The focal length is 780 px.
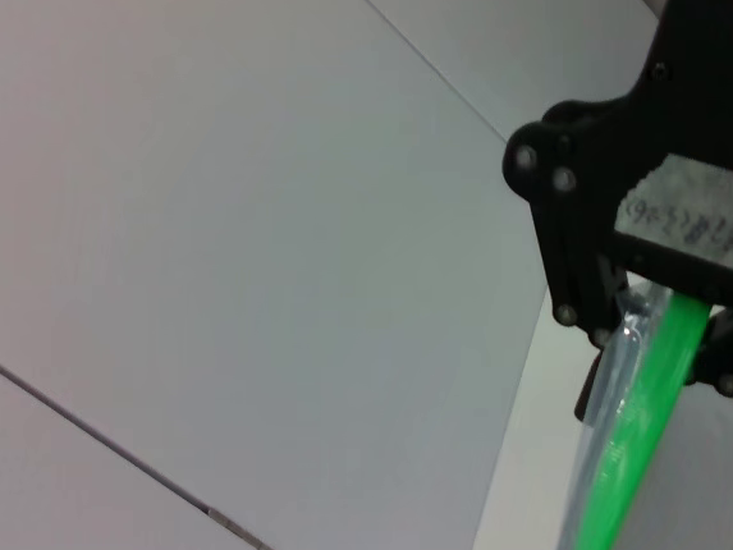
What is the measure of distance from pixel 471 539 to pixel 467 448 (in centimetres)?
4.9

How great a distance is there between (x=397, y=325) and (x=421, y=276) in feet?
0.11

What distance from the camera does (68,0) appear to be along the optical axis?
34.6cm

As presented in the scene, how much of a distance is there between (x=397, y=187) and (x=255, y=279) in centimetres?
11.1

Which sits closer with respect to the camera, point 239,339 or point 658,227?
point 658,227

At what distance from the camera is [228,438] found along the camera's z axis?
0.36 m

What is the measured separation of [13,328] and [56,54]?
0.392 ft

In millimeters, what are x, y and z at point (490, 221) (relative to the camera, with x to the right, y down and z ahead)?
(78, -34, 490)

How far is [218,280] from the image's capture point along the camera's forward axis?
0.37 metres

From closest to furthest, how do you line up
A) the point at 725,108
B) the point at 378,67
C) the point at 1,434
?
the point at 725,108 → the point at 1,434 → the point at 378,67

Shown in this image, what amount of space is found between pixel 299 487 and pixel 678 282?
0.29m

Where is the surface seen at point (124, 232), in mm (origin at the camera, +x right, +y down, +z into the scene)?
(-107, -19, 345)

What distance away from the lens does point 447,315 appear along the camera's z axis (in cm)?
45.5

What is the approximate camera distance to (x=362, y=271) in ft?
1.38

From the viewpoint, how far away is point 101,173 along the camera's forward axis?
0.34m

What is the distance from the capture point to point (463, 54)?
0.50 m

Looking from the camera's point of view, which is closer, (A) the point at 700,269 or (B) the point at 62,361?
(A) the point at 700,269

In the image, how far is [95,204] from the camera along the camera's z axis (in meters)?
0.34

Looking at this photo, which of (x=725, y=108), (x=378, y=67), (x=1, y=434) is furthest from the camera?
(x=378, y=67)

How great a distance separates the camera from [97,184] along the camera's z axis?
34.1cm

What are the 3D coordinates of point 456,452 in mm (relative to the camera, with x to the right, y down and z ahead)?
(51, 100, 443)

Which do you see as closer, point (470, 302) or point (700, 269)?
point (700, 269)

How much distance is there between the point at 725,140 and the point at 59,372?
0.936ft
